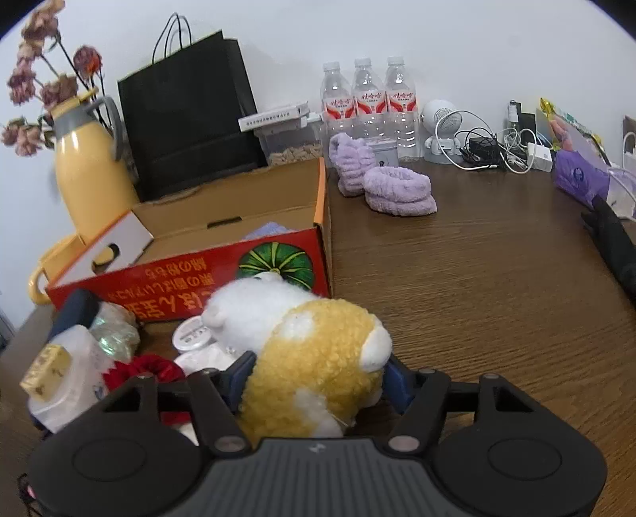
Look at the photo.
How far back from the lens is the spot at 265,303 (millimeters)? Seen from the camera, the spot at 265,303 lies at a depth of 147 millimeters.
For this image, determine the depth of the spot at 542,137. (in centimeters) Measured from the camera, the spot at 542,137 is 46.4 centimeters away.
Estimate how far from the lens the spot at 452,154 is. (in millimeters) In camera coordinates, the spot at 452,154 has a depth of 523 millimeters.
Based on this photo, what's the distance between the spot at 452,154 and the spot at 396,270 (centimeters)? distance from the spot at 452,154 to the spot at 396,270 is roughly 42.1 centimeters
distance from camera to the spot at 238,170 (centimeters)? In camera coordinates, the spot at 238,170 has a depth of 49.4 centimeters.
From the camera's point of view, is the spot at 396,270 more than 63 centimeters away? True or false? false
